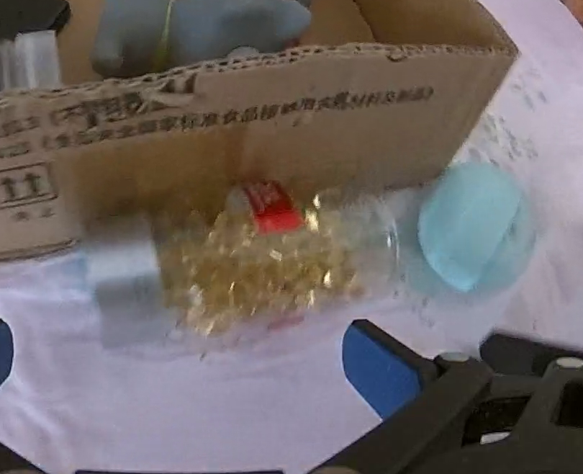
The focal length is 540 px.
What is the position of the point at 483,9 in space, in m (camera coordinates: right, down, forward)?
(0.073, -0.079, 0.174)

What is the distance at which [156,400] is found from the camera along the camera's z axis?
160 millimetres

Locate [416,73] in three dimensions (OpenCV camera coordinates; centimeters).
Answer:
(3.8, -4.7, 15.2)

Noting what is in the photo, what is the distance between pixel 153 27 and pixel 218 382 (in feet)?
0.394

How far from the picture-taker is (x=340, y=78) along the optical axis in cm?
14.3

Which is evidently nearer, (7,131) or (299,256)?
(7,131)

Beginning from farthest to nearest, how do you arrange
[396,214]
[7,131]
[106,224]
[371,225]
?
[396,214] > [371,225] > [106,224] > [7,131]

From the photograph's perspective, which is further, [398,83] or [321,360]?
[321,360]

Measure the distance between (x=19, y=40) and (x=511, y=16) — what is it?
0.310 meters

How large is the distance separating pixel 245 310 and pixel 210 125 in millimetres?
54

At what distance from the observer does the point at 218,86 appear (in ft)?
0.424

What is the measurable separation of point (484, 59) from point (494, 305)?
0.326ft

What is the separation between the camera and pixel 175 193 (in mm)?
163

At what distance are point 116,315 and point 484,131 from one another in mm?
199

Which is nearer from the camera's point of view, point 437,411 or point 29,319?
point 437,411

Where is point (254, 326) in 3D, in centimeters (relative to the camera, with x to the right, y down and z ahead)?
(-1.2, 3.0, 18.1)

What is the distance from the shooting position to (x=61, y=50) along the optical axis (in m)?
0.197

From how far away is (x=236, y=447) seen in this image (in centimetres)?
16.0

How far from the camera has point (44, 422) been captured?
0.147 m

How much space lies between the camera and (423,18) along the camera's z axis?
206mm

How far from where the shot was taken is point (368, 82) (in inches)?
5.85

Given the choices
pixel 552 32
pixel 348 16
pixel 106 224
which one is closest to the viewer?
pixel 106 224

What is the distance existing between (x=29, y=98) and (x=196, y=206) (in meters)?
0.063
